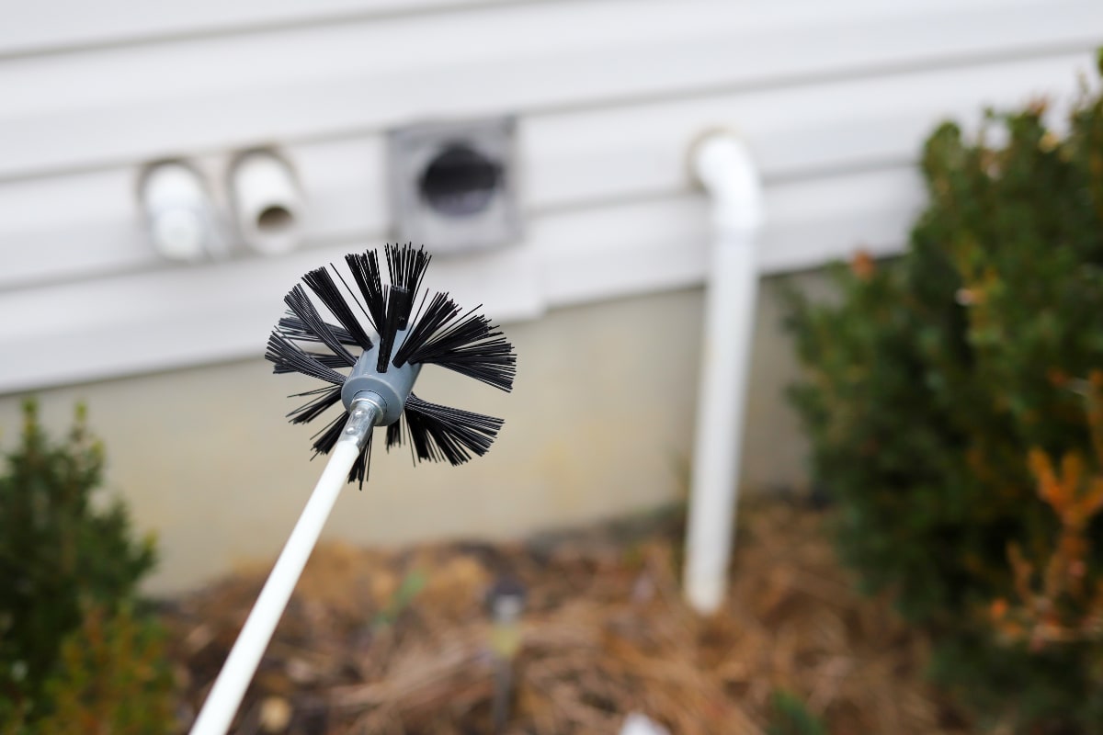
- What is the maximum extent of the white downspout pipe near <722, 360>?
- 0.59 meters.
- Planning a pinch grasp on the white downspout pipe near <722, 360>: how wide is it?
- 0.06 meters.
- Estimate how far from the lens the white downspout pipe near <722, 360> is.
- 1.58 meters.
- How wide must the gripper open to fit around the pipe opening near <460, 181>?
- 0.10 meters.
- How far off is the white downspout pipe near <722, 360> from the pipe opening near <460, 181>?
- 0.39 meters.
